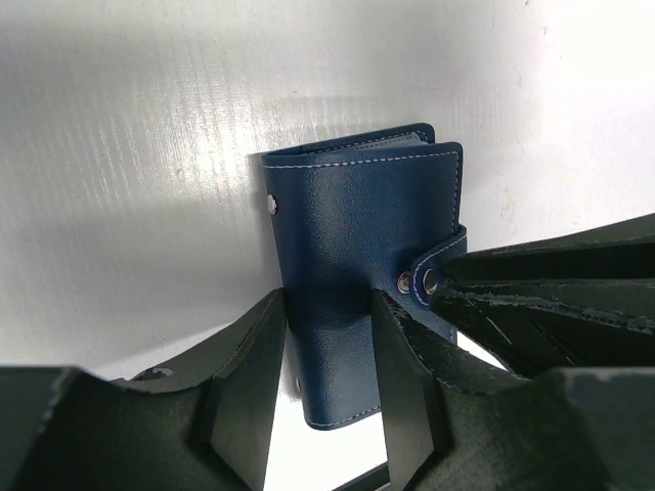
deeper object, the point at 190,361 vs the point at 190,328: The point at 190,328
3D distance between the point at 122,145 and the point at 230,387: 7.9 centimetres
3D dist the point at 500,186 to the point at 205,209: 12.4 centimetres
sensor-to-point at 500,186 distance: 17.1 centimetres
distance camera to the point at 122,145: 11.2 centimetres
